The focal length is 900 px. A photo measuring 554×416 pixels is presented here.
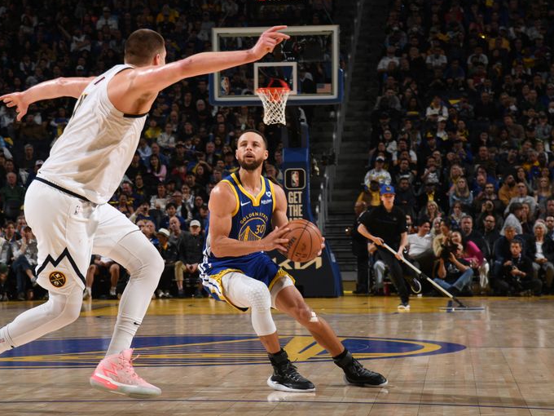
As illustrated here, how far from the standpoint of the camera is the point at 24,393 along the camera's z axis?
5.66 metres

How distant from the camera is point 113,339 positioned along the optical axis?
17.3 ft

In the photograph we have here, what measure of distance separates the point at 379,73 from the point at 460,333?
12423 mm

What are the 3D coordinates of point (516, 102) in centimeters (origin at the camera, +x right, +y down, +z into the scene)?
(518, -228, 1952)

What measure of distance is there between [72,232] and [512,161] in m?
14.0

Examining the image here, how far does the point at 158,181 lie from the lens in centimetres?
1815

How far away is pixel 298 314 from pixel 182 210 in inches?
444

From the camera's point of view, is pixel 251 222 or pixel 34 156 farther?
pixel 34 156

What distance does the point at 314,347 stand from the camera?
8038mm

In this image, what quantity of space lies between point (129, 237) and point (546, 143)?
14.8 metres

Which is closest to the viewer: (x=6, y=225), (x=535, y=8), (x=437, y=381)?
(x=437, y=381)

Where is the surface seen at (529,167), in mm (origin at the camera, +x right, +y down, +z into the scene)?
(4928, -788, 17624)

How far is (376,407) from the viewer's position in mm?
5136

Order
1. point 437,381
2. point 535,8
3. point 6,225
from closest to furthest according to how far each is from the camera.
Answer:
point 437,381, point 6,225, point 535,8

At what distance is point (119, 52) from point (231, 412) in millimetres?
17947

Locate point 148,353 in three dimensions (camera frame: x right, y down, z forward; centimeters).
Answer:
(-112, 127, 781)

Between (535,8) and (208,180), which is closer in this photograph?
(208,180)

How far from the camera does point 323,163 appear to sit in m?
15.5

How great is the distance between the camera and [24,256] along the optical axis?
1553 cm

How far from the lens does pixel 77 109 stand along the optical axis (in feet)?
16.8

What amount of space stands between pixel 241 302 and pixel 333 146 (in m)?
13.3

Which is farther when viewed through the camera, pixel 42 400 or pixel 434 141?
pixel 434 141

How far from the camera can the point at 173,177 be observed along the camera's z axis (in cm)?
1798
